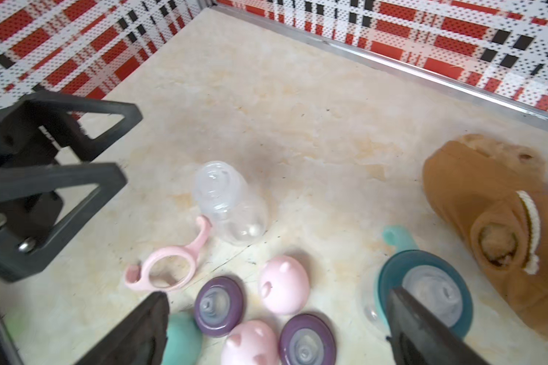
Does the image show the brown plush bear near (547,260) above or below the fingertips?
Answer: above
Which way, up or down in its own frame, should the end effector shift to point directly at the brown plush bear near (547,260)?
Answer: down
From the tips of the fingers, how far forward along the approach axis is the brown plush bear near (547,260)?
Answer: 11.0 centimetres
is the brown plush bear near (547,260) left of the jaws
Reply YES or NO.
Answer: NO
